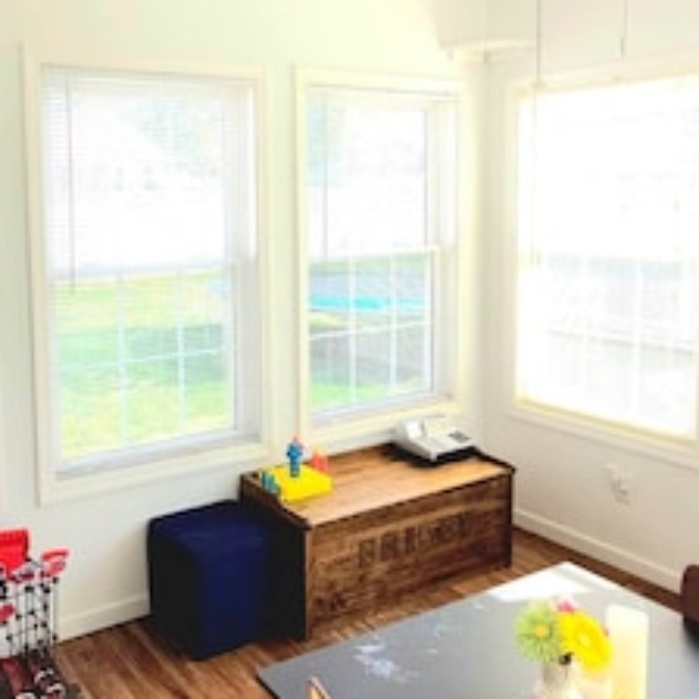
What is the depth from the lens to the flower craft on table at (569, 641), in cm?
141.7
